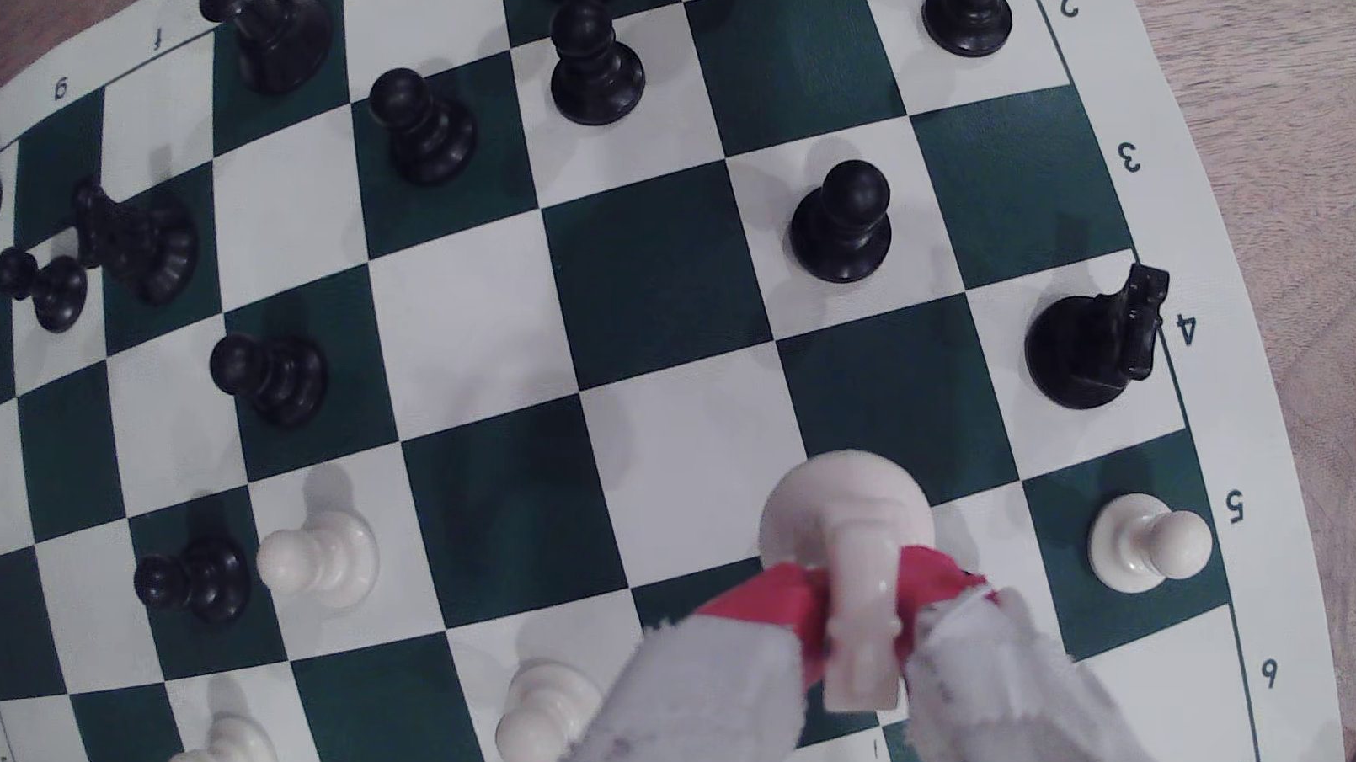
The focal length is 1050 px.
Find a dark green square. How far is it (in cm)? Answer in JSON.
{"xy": [889, 370], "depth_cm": 19.2}
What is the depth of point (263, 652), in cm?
17.8
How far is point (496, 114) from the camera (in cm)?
19.8
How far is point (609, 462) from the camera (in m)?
0.187
